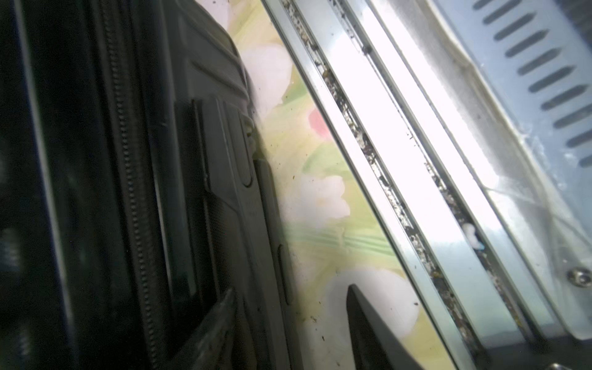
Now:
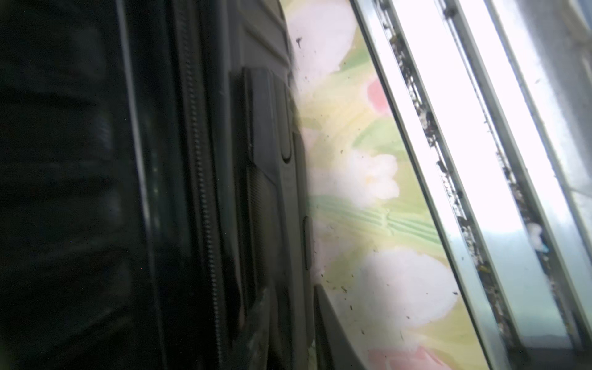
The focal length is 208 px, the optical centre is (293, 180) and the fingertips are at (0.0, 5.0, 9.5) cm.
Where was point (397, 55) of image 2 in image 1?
[331, 87]
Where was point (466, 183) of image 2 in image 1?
[404, 194]
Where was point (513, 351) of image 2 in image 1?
[478, 355]
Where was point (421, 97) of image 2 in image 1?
[355, 121]
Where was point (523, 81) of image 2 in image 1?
[431, 101]
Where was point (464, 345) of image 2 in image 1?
[434, 358]
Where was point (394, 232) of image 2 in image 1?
[352, 250]
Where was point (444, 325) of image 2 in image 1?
[413, 340]
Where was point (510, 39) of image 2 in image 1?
[414, 69]
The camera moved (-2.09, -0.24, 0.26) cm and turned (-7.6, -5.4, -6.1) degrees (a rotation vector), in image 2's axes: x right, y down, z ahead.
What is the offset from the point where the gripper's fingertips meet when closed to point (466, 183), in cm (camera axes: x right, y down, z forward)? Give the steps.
Same point in image 1: (404, 194)
Lens distortion: small
Corrected for the turn = (404, 194) rotated by (7.6, 5.4, 6.1) degrees = (429, 180)
Disparity in x = 429 - 466 = -37 px
Pixels from centre = 429 - 293 = 136 px
Depth = (focal length · move right - pixels from centre · move ahead) / disparity = (208 · (-2.09) - 136 · 0.26) / (-37) = (-434.72 - 35.36) / (-37) = -470.08 / (-37) = 12.7 cm
Right of the camera = (x - centre x) · depth / focal length = (466 - 293) · 12.7 / 208 = 10.6 cm
Down from the camera = (y - centre y) · depth / focal length = (183 - 180) · 12.7 / 208 = 0.2 cm
Offset = (right, down, depth) - fingertips = (10.6, 0.2, 12.7) - (0.0, 5.0, 9.5) = (10.6, -4.8, 3.2) cm
Between the fingers? no
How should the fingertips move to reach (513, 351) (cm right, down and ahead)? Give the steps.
Same point in image 1: (478, 355)
Lens distortion: small
Corrected for the turn = (478, 355) rotated by (7.6, 5.4, 6.1) degrees = (475, 343)
Disparity in x = 475 - 513 = -38 px
Pixels from centre = 475 - 293 = 182 px
Depth = (focal length · move right - pixels from centre · move ahead) / disparity = (208 · (-2.09) - 182 · 0.26) / (-38) = (-434.72 - 47.32) / (-38) = -482.04 / (-38) = 12.7 cm
Right of the camera ≈ 13.5 cm
Down from the camera ≈ 9.8 cm
Offset = (right, down, depth) - fingertips = (13.5, 9.8, 12.7) - (0.0, 5.0, 9.5) = (13.5, 4.8, 3.2) cm
Between the fingers? no
